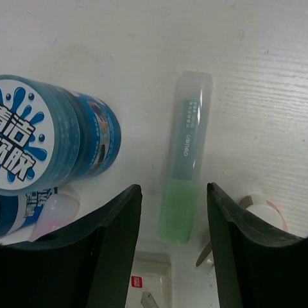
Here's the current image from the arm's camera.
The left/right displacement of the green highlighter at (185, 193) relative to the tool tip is 0.7 cm to the right.
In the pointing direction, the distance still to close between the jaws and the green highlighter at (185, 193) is 1.0 cm.
